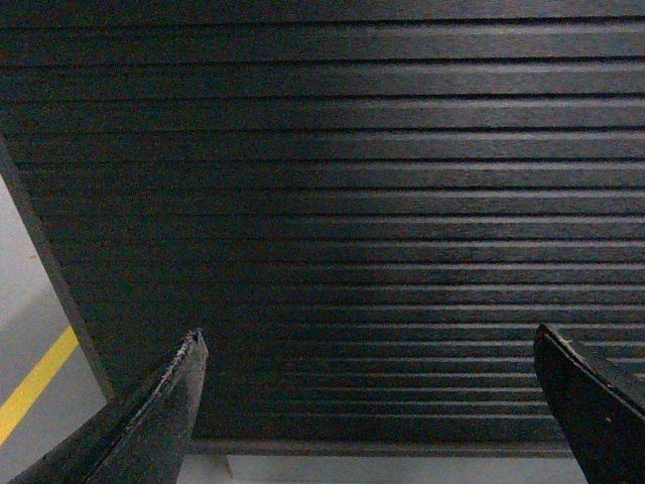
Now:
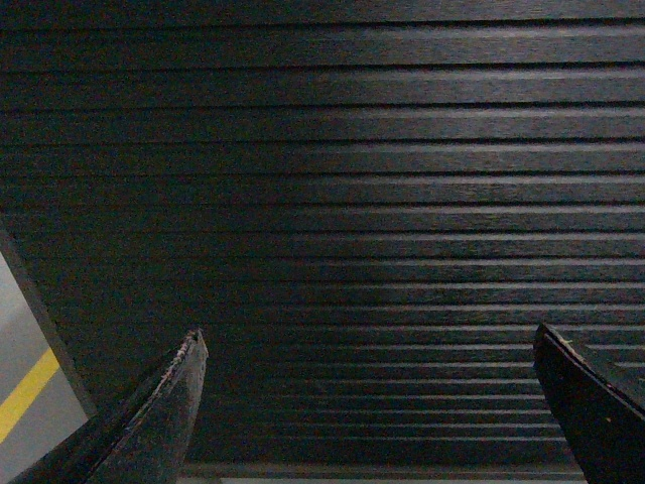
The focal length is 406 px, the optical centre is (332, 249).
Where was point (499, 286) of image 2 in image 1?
[491, 268]
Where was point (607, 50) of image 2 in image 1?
[588, 45]
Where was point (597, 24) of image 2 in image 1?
[578, 21]
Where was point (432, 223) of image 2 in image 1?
[428, 207]
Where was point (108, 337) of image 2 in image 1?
[124, 316]
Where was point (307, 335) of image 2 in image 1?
[311, 315]
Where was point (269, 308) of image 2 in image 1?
[275, 288]
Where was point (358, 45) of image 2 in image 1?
[358, 41]
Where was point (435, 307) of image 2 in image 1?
[432, 287]
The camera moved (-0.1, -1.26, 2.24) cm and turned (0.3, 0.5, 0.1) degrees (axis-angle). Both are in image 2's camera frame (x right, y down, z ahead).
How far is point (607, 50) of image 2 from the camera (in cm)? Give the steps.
In image 1: (588, 45)
Lens distortion: small
With the camera's turn undone = (588, 45) rotated by (-0.3, -0.5, -0.1) degrees = (582, 48)
Parallax in x = 582 - 607 = -25 px
Pixels from centre = 582 - 332 = 250 px
Depth = (focal length * move right - pixels from centre * move ahead) / parallax = (406 * (-0.1) - 250 * 2.24) / (-25) = (-40.6 - 560) / (-25) = -600.6 / (-25) = 24.0 cm
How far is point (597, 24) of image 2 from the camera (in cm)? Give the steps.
In image 1: (578, 21)
Lens distortion: small
With the camera's turn undone = (578, 21) rotated by (-0.3, -0.5, -0.1) degrees = (572, 25)
Parallax in x = 572 - 597 = -25 px
Pixels from centre = 572 - 332 = 240 px
Depth = (focal length * move right - pixels from centre * move ahead) / parallax = (406 * (-0.1) - 240 * 2.24) / (-25) = (-40.6 - 537.6) / (-25) = -578.2 / (-25) = 23.1 cm
